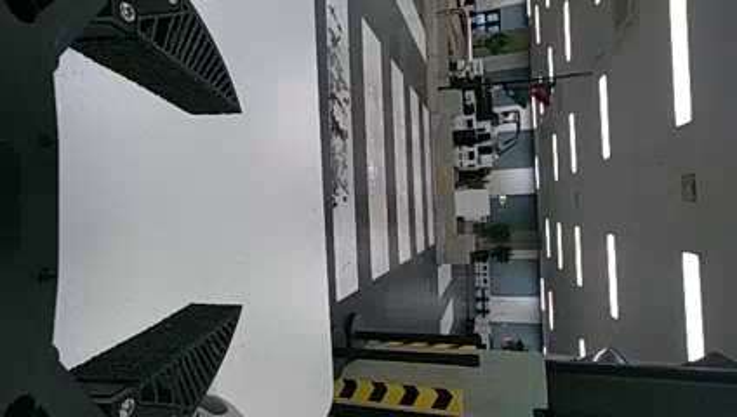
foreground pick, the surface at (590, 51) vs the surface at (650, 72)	The surface at (650, 72)
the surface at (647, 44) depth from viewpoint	4.1 m
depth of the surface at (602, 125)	5.8 m
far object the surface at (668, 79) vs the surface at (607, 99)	The surface at (607, 99)
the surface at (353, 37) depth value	3.0 m
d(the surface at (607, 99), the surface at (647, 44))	1.4 m
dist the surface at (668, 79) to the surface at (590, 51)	3.0 m
